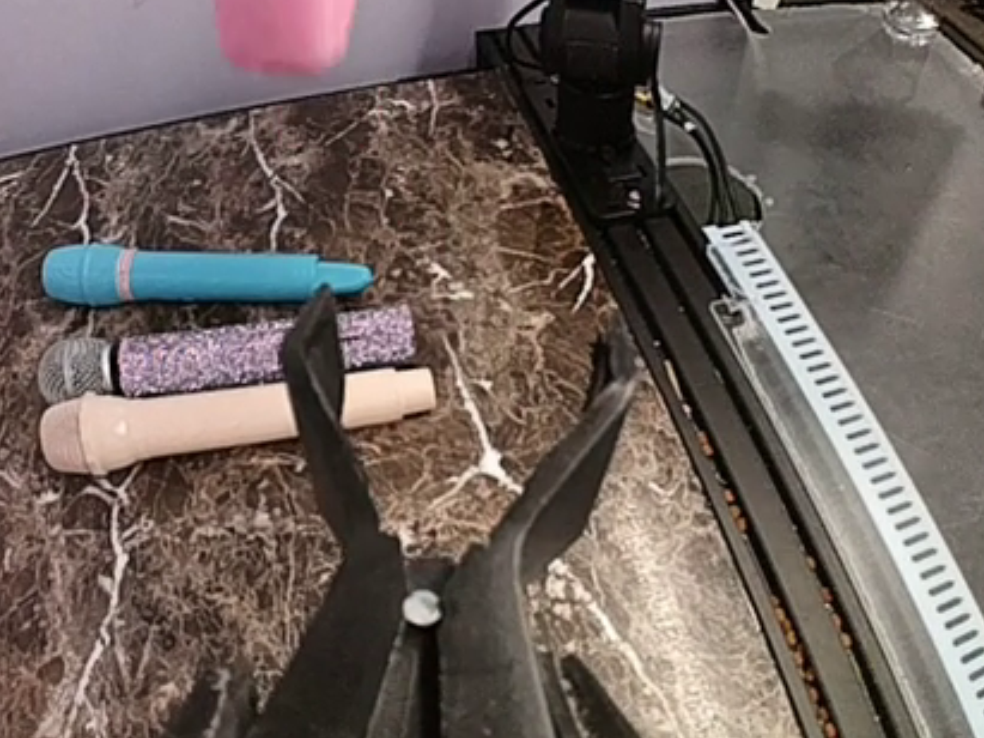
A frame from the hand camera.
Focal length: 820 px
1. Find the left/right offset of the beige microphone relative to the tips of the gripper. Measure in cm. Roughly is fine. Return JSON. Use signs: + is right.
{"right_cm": -16}
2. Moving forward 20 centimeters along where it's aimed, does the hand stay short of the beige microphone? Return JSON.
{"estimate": true}
